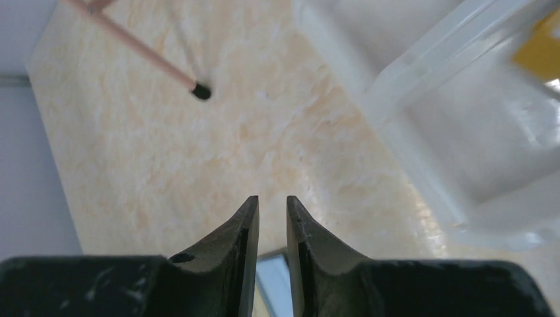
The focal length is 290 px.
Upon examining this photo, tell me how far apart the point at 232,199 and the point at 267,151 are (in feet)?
0.312

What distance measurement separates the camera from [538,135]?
0.203 meters

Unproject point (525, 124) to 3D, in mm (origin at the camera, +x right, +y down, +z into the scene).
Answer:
(179, -26, 206)

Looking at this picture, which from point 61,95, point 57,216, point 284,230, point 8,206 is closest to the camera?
point 284,230

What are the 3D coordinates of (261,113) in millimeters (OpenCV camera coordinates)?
(-23, -57, 344)

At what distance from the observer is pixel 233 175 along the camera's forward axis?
0.387 metres

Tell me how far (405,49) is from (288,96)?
5.00 inches

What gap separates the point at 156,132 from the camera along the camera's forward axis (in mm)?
475

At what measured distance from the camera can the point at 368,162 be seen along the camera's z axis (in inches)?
10.98

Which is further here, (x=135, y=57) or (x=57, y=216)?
(x=57, y=216)

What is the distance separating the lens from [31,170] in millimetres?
766

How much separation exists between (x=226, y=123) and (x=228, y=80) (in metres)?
0.055

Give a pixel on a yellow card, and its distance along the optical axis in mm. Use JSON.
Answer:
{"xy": [538, 53], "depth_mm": 180}

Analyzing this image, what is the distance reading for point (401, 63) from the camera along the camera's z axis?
176 mm

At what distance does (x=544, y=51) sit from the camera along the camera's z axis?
0.177 meters

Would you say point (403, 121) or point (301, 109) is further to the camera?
point (301, 109)

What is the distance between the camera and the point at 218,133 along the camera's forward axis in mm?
391

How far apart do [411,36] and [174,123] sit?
34.5 centimetres
